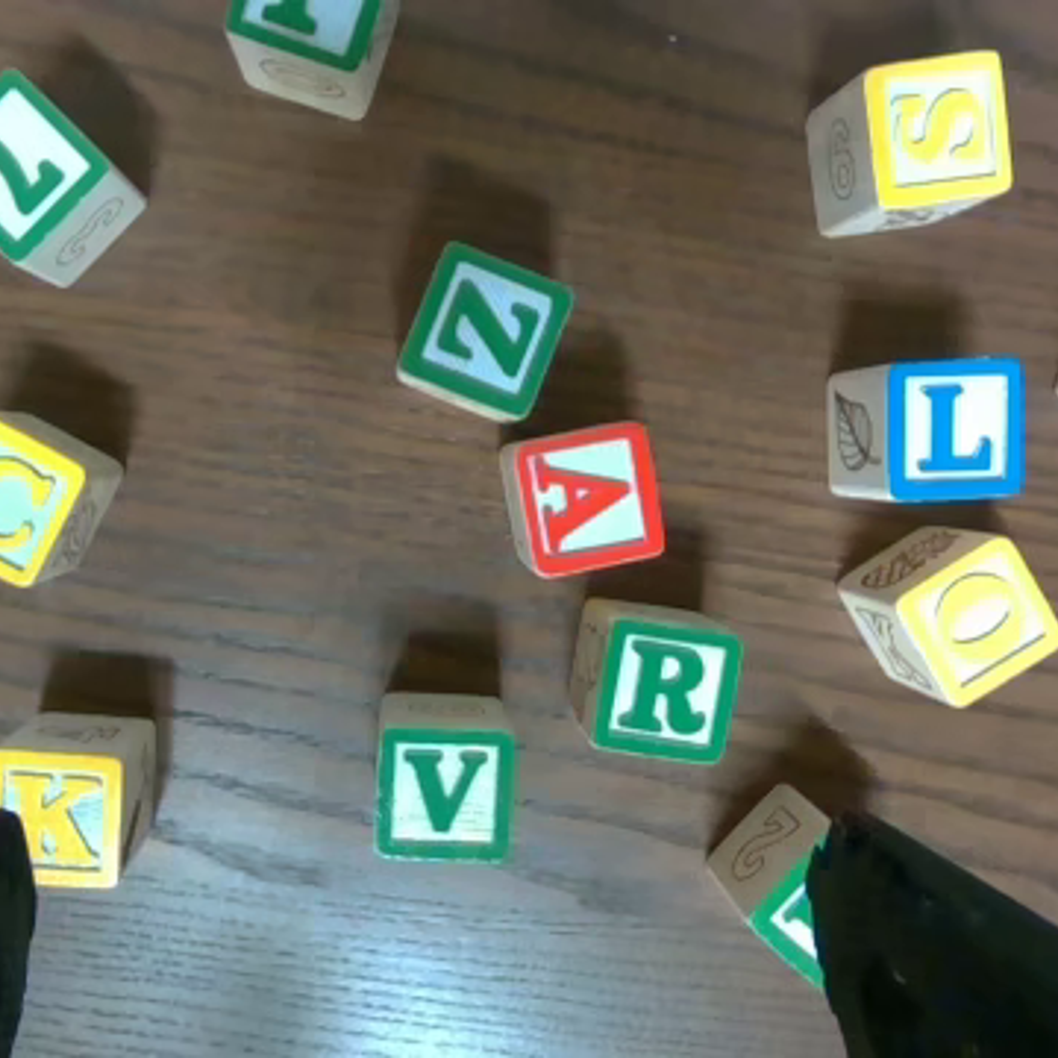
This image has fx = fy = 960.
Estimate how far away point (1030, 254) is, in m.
0.23
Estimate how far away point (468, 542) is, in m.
0.24
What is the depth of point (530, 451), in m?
0.20
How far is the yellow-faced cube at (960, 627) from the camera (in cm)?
21.6
